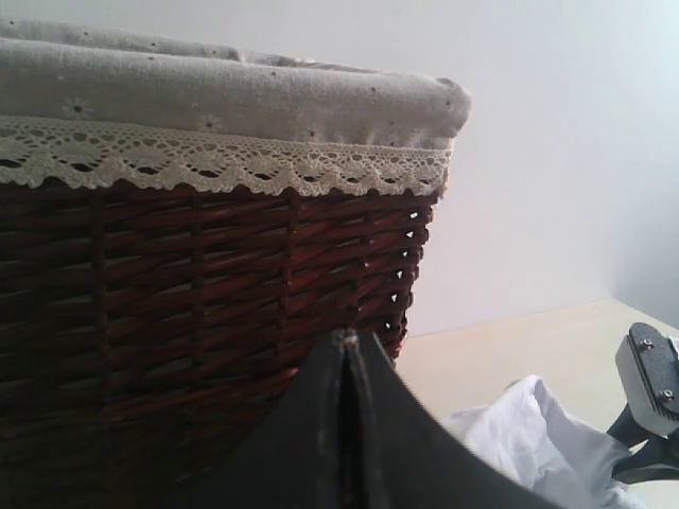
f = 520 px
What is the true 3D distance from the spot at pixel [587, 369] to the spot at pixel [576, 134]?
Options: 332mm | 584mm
332mm
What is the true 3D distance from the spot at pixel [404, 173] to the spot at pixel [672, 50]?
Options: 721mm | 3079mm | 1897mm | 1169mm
721mm
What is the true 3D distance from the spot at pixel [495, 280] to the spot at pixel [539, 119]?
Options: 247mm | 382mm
247mm
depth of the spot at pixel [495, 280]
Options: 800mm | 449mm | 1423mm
800mm
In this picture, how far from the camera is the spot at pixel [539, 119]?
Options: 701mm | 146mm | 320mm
701mm
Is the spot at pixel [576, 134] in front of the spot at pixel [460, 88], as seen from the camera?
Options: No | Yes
No
